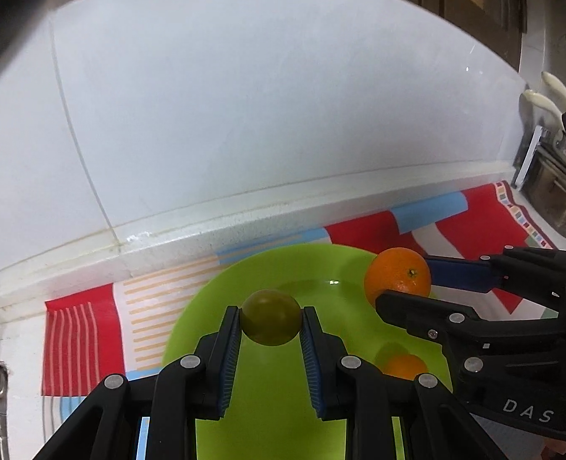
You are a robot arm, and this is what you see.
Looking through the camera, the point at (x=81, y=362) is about 14 cm away.
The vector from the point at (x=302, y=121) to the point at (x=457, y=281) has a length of 16 cm.
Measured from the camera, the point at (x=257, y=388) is 14 cm away.
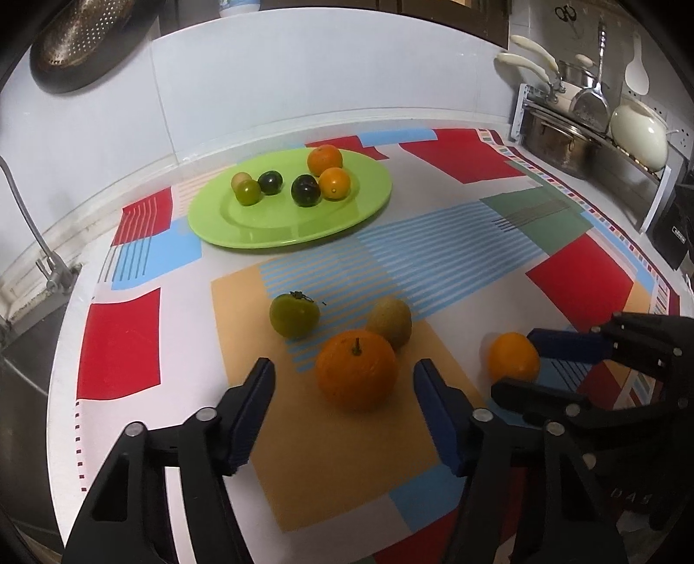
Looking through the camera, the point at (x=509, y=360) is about 12 cm away.
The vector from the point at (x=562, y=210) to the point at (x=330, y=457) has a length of 41 cm.
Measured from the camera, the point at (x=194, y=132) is 28 cm away.
